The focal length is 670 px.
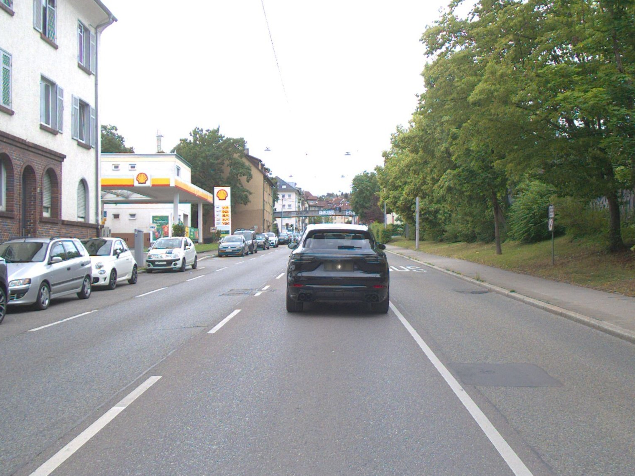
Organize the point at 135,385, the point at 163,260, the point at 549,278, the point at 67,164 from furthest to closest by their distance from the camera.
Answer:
the point at 163,260, the point at 67,164, the point at 549,278, the point at 135,385

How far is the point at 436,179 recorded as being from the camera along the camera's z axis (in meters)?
44.4

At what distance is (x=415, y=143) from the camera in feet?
139

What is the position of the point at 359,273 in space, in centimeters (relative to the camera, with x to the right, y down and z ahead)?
(74, 60, 1180)

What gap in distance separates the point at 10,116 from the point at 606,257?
19876mm

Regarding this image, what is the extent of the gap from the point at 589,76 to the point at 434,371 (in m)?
15.7

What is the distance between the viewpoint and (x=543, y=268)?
72.9 ft

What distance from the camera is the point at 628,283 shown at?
16.0 meters

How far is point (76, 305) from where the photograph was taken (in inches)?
615

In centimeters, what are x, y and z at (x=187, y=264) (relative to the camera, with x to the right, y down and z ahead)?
(-569, 109, 2985)

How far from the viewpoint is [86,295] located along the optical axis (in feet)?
56.6

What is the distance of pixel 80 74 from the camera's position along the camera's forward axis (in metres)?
28.4

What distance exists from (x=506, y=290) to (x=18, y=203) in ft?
51.8

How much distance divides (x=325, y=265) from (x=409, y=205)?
46070 millimetres

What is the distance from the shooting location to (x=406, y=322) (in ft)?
38.1

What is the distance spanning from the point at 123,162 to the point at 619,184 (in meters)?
66.8

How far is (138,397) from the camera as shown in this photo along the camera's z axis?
6418 millimetres

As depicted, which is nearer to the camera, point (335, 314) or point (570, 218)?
point (335, 314)

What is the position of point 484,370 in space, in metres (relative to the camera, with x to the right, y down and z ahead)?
(1.90, 1.44, 7.63)

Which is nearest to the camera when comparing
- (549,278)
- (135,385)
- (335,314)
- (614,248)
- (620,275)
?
(135,385)

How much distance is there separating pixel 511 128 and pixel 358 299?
14468 millimetres

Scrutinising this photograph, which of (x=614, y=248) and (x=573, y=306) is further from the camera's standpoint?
(x=614, y=248)

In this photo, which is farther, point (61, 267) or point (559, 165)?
point (559, 165)
